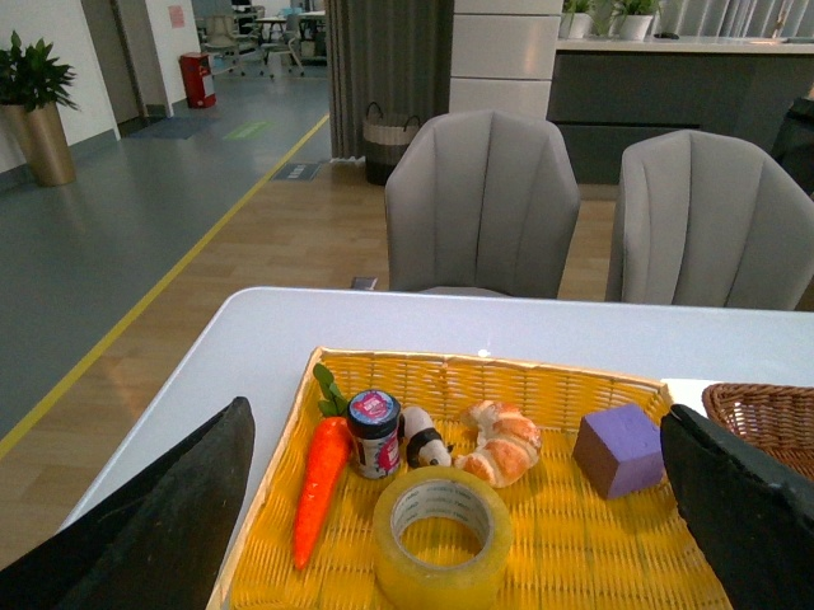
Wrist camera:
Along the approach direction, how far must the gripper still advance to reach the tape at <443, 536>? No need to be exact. I'd say 21 cm.
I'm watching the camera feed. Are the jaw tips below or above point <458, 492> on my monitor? The jaw tips appear above point <458, 492> in the image.
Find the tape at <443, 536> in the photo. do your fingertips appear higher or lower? The fingertips are higher in the photo.
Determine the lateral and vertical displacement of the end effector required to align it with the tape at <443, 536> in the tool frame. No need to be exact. Move 2 cm right and 33 cm down.
